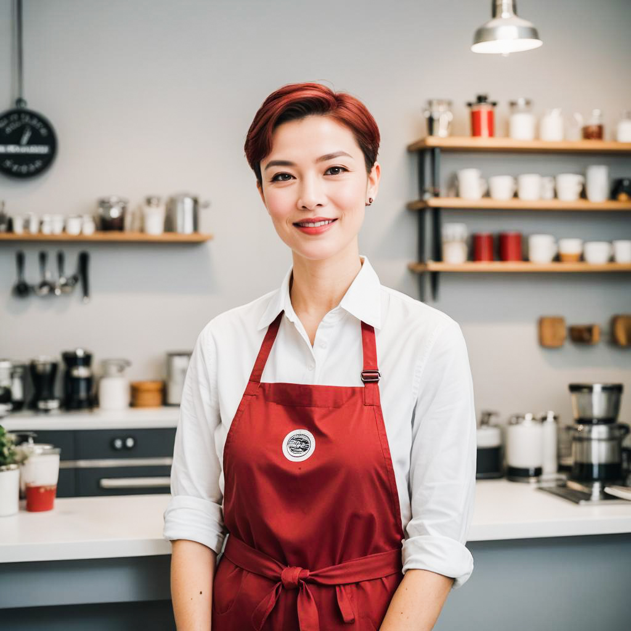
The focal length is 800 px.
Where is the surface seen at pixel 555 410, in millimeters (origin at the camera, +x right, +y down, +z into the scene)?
(1246, 491, 4129)

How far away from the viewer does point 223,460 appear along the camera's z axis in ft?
4.88

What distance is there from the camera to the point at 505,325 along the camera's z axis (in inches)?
162

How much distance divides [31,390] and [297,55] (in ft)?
7.07

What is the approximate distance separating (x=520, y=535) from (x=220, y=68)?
9.49 ft

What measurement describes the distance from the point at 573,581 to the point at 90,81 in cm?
319

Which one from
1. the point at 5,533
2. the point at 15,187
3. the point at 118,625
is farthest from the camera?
the point at 15,187

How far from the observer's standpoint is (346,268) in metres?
1.53

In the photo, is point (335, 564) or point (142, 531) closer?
point (335, 564)

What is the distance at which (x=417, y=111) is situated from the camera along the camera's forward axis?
4.08 metres

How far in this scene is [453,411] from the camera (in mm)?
1371

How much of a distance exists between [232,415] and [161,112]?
9.38 feet

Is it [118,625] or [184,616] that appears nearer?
[184,616]

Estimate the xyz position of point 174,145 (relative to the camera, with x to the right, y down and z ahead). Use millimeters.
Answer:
(-710, -856, 4008)

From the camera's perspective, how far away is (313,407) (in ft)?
4.67

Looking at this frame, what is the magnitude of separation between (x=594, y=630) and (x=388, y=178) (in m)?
2.51

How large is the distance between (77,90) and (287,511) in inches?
125

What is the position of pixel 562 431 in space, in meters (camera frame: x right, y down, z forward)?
(1.13, 0.53, 3.63)

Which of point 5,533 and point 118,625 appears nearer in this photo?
point 5,533

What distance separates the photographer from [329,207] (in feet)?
4.64

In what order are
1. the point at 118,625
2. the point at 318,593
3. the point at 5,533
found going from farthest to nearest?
the point at 118,625, the point at 5,533, the point at 318,593

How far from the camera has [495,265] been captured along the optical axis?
151 inches

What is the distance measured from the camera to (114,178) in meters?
3.99
